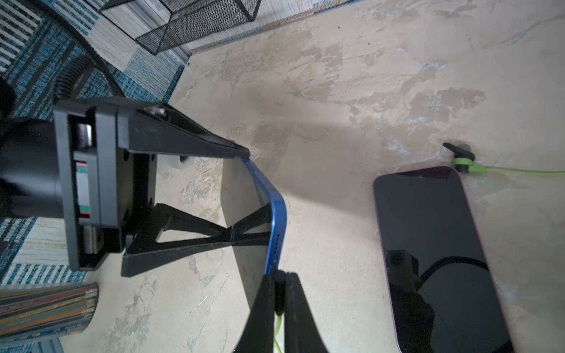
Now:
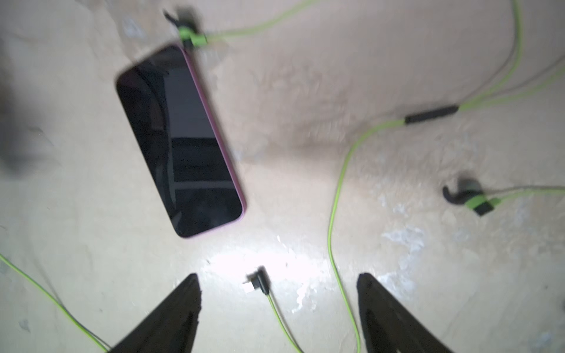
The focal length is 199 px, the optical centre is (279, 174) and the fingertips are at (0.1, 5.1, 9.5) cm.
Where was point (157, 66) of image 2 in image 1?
[422, 179]
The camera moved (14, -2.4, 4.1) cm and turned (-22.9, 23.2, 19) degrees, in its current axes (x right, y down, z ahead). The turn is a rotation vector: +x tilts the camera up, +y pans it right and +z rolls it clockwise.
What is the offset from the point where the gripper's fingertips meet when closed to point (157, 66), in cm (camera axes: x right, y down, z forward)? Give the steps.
In image 1: (422, 179)
Lens distortion: small
Corrected for the turn = (422, 179) rotated by (22.9, -23.2, -19) degrees = (314, 70)
Disparity in x = 314 − 157 = 157 px
Pixels from centre = 314 − 279 = 35 px
Depth = (focal length × move right − pixels from centre × move ahead) ÷ disparity = (199 × 14 − 35 × 4.1) ÷ 157 = (2786 − 143.5) ÷ 157 = 2642.5 ÷ 157 = 16.8 cm
Right of the camera ≈ -10.3 cm
Down from the camera ≈ -8.5 cm
From the fingertips = (right, down, depth) − fingertips = (-10.3, -8.5, 16.8) − (0.1, 5.1, 9.5) = (-10.4, -13.6, 7.3) cm
If I closed now, would that point be between the fingertips? no
